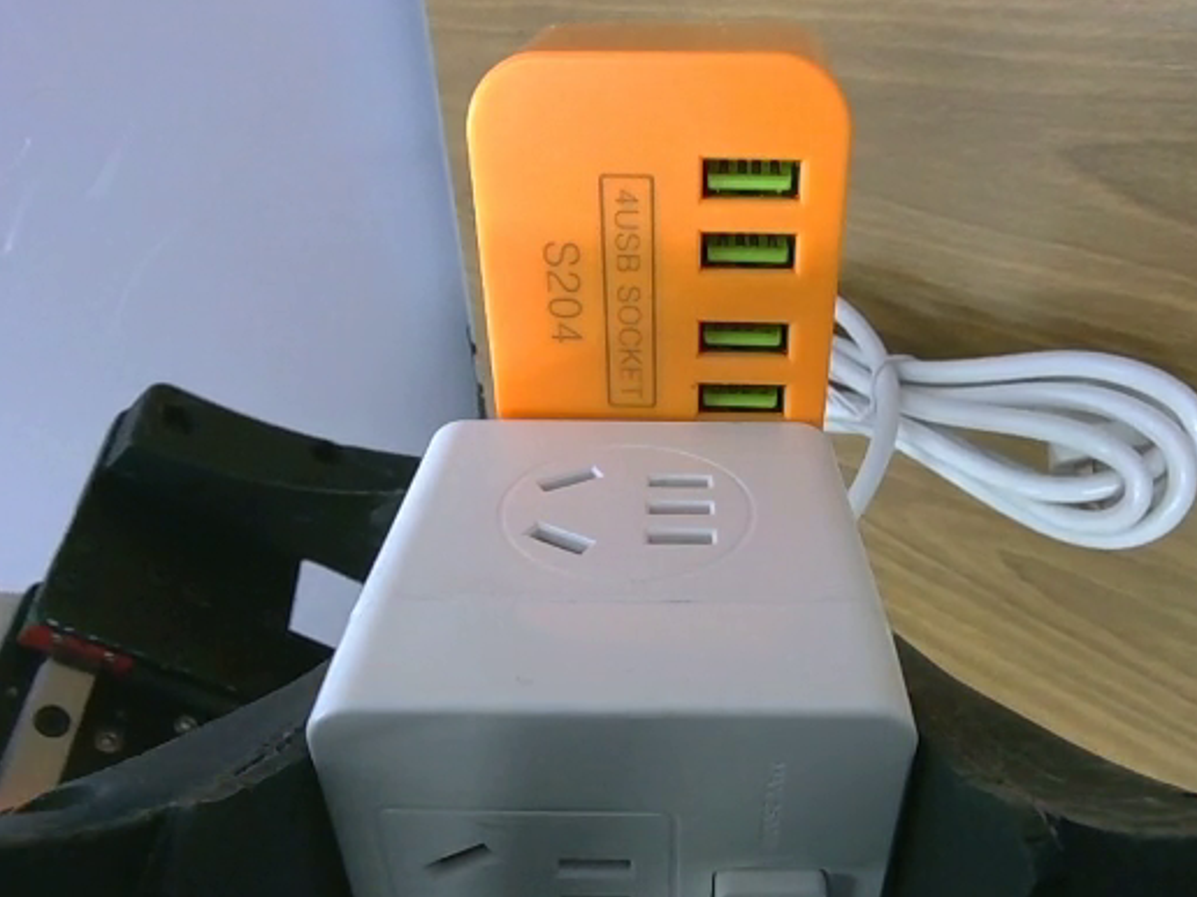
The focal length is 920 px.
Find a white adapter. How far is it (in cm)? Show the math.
Pixel: (611, 726)
Opposite edges: (309, 731), (915, 731)
Size in the image = 915 - 309 = 606 px
Physical size ≈ 5.6 cm
Distance = focal length × physical size / size in the image = 920 × 5.6 / 606 = 8.5 cm
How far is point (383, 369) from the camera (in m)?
0.602
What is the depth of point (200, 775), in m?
0.080
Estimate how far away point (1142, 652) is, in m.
0.292
